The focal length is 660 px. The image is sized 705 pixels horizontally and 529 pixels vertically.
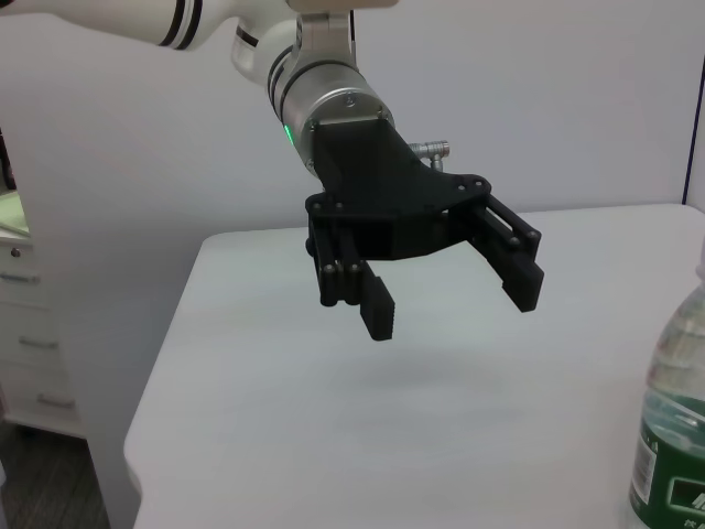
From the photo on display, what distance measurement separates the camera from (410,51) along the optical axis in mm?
760

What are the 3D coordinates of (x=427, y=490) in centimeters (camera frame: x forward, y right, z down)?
(39.9, 4.0, 13.4)

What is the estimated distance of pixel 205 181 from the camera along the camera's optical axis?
812 mm

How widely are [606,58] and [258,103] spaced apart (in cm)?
40.0

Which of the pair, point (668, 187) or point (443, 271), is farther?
point (668, 187)

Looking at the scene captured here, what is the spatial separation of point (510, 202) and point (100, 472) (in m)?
0.718

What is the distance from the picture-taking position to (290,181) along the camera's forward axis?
0.815 metres

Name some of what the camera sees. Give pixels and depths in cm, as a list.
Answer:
- bottle [673,441]: 30.7 cm

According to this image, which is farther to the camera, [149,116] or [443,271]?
[149,116]

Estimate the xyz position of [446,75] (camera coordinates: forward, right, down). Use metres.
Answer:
(0.771, 0.100, -0.220)

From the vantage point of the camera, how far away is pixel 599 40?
2.479 ft

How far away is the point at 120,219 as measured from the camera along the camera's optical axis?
2.732 ft

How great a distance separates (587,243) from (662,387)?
1.480 feet

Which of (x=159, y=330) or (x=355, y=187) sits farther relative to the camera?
(x=159, y=330)

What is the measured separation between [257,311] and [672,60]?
21.59 inches

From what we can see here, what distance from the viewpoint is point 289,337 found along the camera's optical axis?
57.4 centimetres

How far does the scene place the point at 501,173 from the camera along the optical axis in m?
0.823

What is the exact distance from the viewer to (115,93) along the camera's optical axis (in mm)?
765
